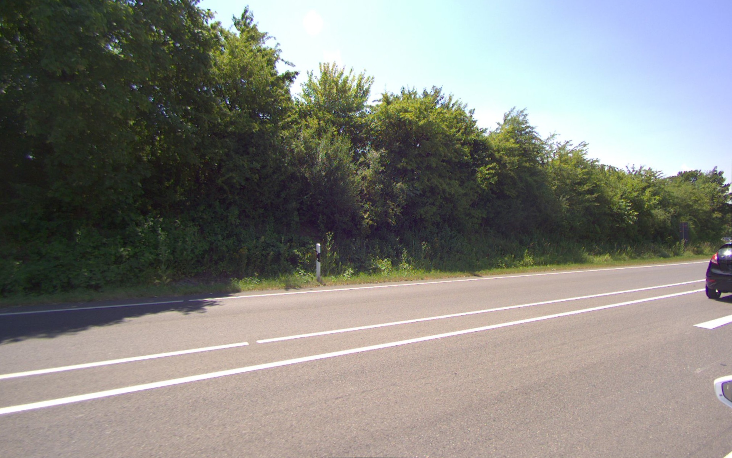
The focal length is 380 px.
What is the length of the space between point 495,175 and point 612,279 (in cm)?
986

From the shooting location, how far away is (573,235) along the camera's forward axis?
2506 centimetres

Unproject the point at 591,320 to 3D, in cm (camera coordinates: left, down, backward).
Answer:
(-383, 146, -646)

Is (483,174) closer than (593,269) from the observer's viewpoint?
No

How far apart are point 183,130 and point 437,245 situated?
10984mm

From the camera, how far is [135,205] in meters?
12.4

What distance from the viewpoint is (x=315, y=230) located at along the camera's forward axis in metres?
14.9

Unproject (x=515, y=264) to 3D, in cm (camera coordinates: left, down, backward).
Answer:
(-664, 143, -1696)

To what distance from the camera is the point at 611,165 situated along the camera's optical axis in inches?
1146

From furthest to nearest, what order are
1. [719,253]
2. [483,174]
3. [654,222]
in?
[654,222]
[483,174]
[719,253]

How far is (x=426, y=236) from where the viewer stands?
1712 centimetres

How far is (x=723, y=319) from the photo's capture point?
6693mm

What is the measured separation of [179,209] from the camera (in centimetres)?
1329

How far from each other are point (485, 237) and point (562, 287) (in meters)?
9.61

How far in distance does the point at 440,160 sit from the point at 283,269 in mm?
9541

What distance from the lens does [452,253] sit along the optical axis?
16437mm

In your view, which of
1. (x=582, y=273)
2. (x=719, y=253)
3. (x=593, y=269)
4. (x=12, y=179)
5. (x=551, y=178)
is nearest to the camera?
(x=719, y=253)

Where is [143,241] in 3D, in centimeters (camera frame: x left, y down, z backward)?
(659, 28, -1098)

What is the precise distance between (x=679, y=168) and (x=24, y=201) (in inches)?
2790

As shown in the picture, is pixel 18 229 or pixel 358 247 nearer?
pixel 18 229

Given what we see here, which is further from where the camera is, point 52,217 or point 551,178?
point 551,178

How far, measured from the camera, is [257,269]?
39.3 feet

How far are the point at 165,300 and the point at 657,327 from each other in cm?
888
